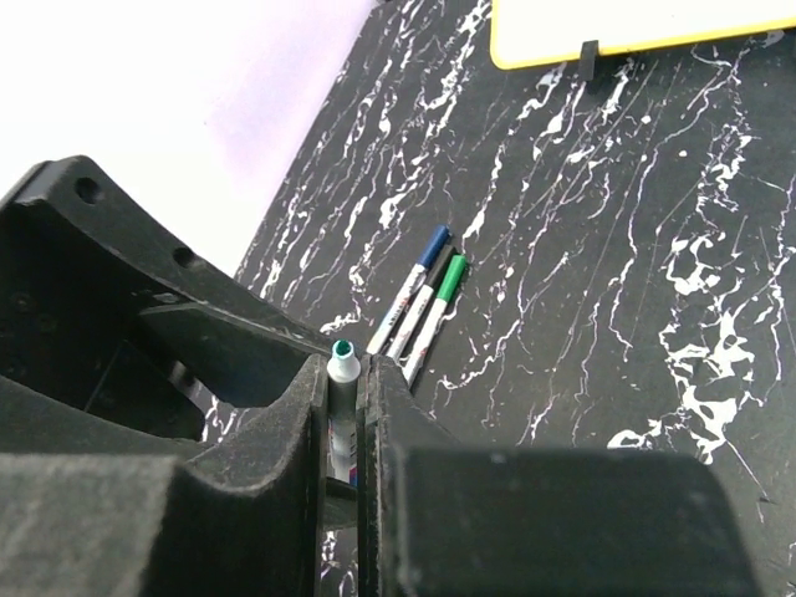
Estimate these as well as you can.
Q1. What is the separation between the fingertips and the green cap @ (457, 268) (centimeters)?
A1. 32.3

Q2. Is the blue cap @ (442, 233) to the gripper's left or to its right?
A2. right

Q3. how far ahead of the gripper tips is the blue cap @ (442, 233) along its axis
In centimeters, please.
A3. 28.0

